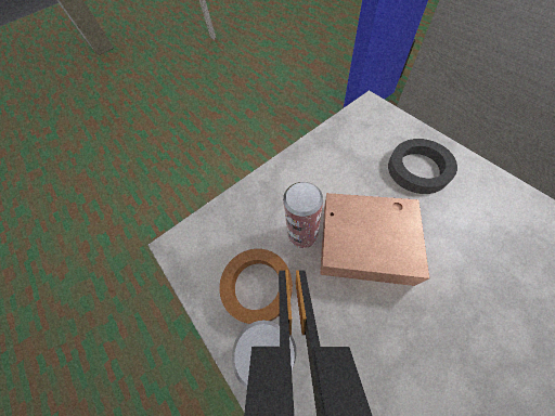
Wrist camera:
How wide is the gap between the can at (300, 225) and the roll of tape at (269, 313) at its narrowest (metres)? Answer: 0.03 m
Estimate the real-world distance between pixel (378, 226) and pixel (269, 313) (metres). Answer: 0.21 m
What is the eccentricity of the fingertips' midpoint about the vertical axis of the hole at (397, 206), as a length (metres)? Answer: 0.23 m
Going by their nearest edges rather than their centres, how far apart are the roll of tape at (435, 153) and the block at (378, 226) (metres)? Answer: 0.05 m
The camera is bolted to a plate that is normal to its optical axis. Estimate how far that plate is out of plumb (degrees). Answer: 62°
